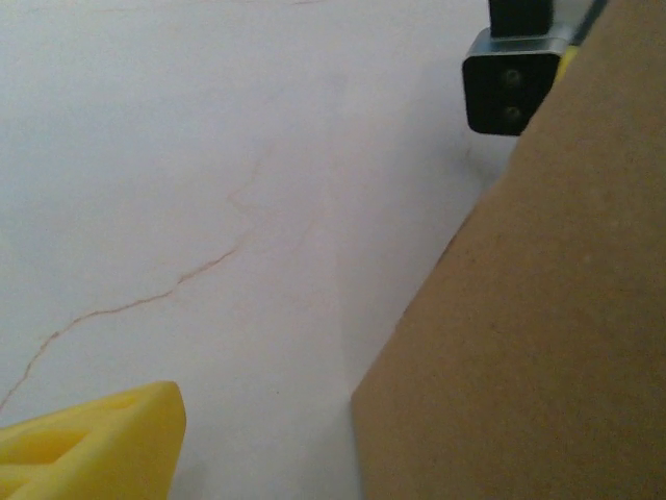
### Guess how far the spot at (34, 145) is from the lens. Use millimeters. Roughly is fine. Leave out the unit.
183

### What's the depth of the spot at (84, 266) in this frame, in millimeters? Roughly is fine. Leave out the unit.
153

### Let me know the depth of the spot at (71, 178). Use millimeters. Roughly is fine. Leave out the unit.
176

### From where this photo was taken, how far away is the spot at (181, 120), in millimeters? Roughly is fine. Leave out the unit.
212

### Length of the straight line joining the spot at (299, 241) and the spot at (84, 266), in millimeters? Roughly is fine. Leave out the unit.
83

